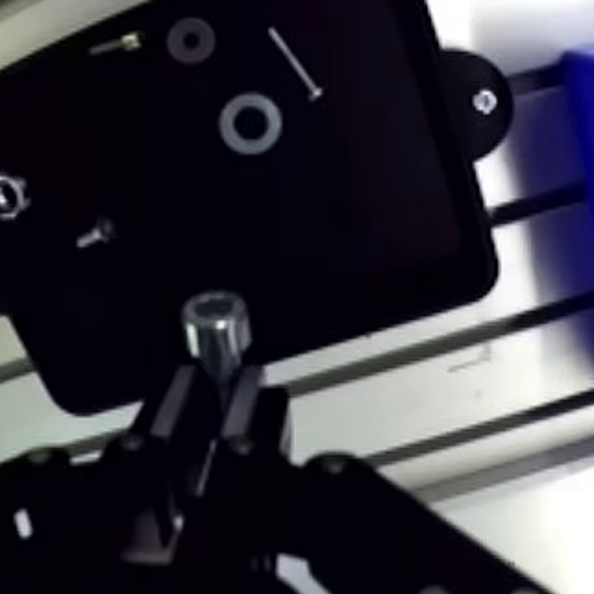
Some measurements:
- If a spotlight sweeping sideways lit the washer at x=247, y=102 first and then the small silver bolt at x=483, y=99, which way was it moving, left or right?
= right
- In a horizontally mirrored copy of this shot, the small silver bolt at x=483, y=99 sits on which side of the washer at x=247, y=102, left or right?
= left
